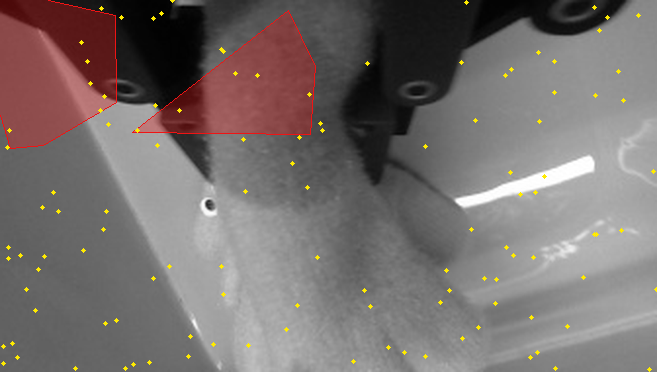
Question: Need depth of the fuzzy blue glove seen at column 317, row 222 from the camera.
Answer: ~8.0cm

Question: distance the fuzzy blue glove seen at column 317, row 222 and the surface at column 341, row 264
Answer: ~1.2cm

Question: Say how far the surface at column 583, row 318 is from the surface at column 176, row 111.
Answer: ~13.5cm

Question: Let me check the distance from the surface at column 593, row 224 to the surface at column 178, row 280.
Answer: ~13.9cm

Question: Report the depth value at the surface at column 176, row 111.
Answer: ~7.9cm

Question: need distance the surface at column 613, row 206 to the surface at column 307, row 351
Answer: ~10.1cm

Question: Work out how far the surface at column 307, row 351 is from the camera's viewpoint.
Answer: ~8.9cm

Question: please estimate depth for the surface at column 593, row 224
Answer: ~12.7cm

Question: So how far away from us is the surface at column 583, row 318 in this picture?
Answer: ~13.3cm

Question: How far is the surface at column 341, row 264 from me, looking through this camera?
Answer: ~8.6cm

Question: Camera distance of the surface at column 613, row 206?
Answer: ~12.5cm

